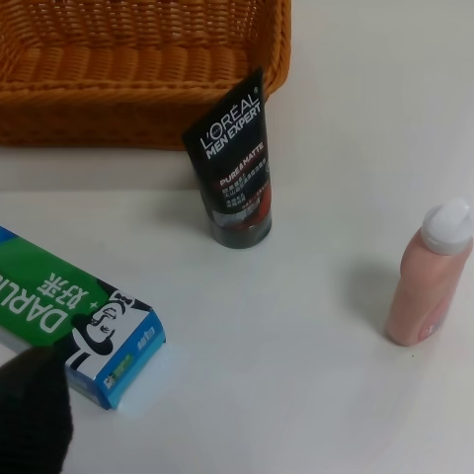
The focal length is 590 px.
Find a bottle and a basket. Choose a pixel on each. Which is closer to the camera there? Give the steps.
Bottle: at (437, 252), depth ≈ 33.1 cm
Basket: at (118, 68), depth ≈ 55.6 cm
Compare the depths: 33.1 < 55.6
Closer to the camera: bottle
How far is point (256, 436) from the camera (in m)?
0.37
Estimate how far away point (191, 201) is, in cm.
47.8
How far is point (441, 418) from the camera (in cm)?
37.2
